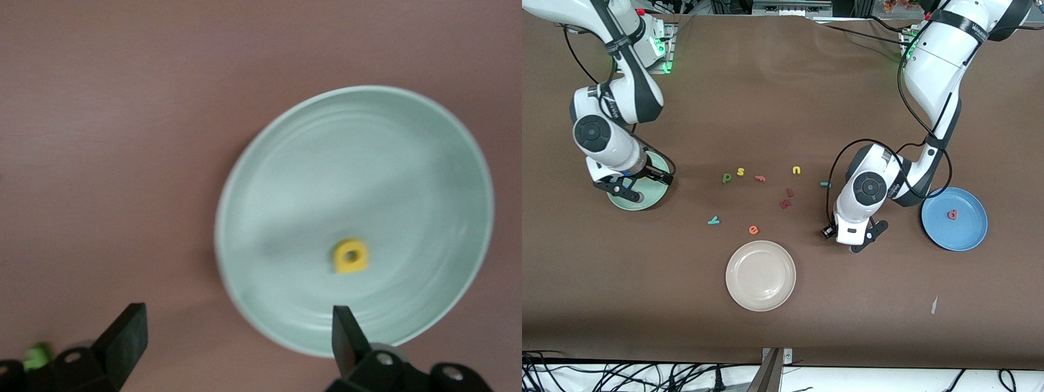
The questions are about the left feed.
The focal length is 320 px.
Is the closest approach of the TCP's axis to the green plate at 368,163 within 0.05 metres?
no

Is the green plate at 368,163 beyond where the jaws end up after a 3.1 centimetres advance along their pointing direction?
yes

